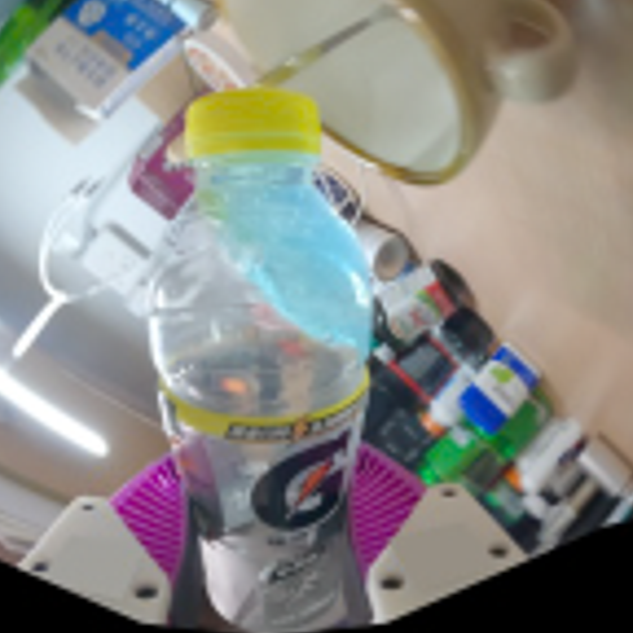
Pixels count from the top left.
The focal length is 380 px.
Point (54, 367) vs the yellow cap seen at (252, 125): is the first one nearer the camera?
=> no
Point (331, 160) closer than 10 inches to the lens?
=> no
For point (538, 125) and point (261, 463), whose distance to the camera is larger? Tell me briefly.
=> Point (538, 125) is deeper.
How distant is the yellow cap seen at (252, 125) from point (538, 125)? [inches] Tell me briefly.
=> Roughly 5.3 inches in a straight line.
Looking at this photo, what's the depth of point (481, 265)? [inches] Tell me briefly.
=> I'd say 12.0 inches.
